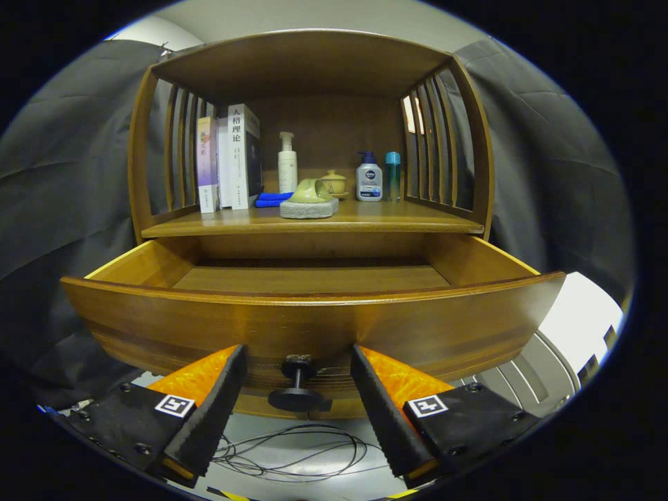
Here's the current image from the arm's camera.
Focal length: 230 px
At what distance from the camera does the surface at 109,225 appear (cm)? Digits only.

52.7

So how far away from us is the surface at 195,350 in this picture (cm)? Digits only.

12.9

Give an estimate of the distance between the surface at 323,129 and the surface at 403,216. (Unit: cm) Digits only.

39.0

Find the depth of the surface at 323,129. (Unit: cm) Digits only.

53.7

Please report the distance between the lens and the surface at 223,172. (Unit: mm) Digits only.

402

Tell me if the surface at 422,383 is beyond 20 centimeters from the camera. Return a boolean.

false

